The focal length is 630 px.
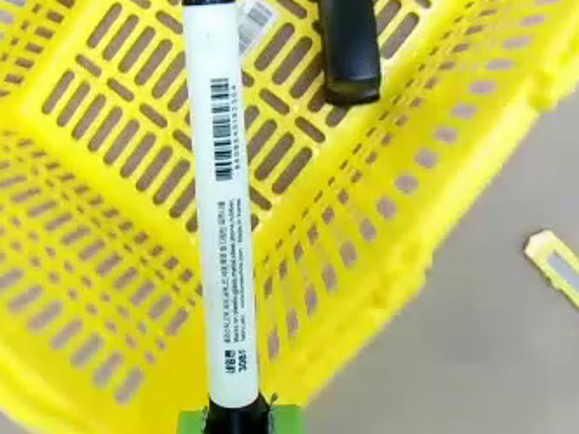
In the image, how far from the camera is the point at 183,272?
374mm

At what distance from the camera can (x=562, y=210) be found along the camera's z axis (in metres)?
0.392

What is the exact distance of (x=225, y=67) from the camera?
0.108m

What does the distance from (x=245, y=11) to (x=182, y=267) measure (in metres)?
0.162

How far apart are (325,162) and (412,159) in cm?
13.1

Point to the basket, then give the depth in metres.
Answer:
[13, 295], 0.254 metres

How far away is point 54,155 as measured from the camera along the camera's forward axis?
381 millimetres

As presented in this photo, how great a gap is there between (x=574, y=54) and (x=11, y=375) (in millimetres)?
237

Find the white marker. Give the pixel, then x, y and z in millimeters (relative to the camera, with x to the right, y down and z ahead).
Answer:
(217, 168), at (-13, -9, 114)

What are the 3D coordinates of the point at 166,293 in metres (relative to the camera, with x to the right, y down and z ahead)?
(-0.067, 0.042, 0.341)

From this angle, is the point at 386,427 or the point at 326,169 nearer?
the point at 326,169

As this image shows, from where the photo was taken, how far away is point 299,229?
1.172 feet

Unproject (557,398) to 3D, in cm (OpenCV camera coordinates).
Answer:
(19.4, 12.4, 41.0)

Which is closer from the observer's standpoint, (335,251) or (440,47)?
(335,251)

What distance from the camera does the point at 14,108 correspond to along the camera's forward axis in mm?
375

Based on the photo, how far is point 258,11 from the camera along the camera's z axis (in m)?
0.374

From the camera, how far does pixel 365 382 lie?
413 mm

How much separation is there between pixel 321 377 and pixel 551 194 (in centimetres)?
24.9

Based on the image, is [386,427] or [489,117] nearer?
[489,117]
